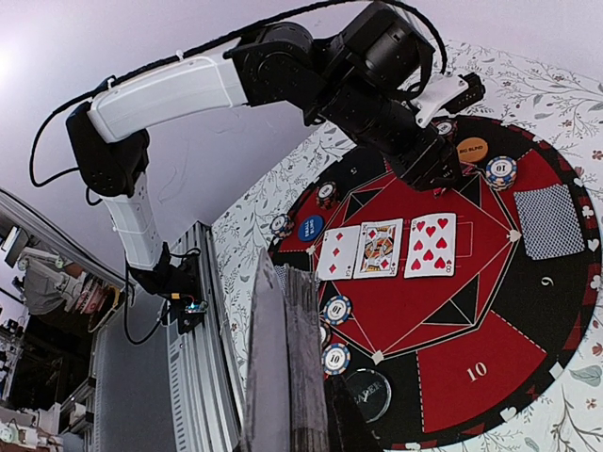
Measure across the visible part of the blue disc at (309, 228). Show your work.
Actual span: about 4.8 cm
Edges: (299, 237), (323, 218)
Apparent span = sqrt((323 - 299)^2 + (237 - 218)^2) = 31 px
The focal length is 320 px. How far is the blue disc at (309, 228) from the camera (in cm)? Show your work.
Distance = focal length * actual span / apparent span = 320 * 4.8 / 31 = 49.5 cm
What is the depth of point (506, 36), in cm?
43.0
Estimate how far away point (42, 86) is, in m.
0.494
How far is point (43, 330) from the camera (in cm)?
264.6
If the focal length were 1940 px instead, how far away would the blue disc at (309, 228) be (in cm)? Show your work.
Distance = focal length * actual span / apparent span = 1940 * 4.8 / 31 = 300.4 cm
